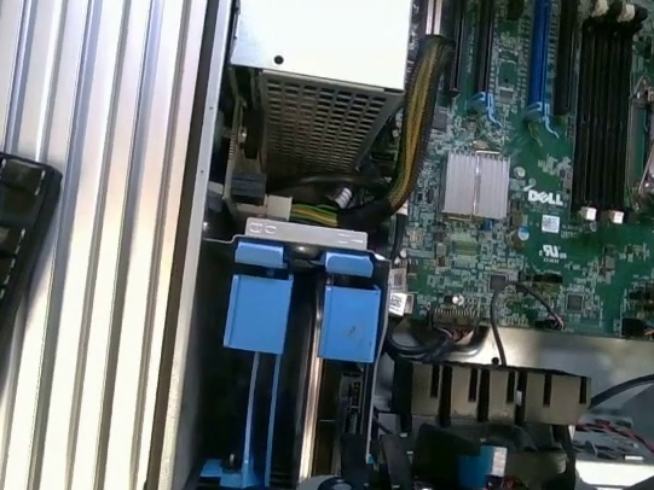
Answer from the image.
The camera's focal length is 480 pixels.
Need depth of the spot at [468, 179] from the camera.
The camera is 31.4 centimetres from the spot at [468, 179].

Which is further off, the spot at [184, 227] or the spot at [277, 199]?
Farther: the spot at [277, 199]

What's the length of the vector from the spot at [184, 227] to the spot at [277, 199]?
It comes to 7.6 centimetres.

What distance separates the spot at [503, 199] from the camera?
Looks like 31.4 centimetres.

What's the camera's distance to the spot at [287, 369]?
About 19.4 centimetres from the camera.

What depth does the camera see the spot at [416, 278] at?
The depth is 31.1 centimetres.

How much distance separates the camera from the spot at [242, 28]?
Maybe 16.6 centimetres.

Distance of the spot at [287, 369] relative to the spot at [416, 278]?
Straight line: 14.3 centimetres.

